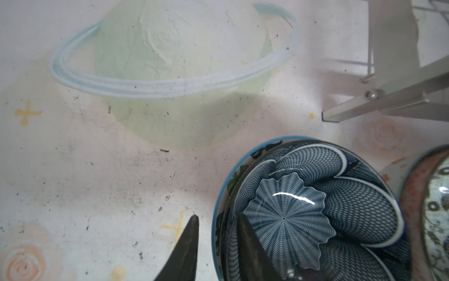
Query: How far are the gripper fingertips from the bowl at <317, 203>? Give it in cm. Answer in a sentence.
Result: From the end effector fingertips to the bowl at <317, 203> it is 9.2 centimeters.
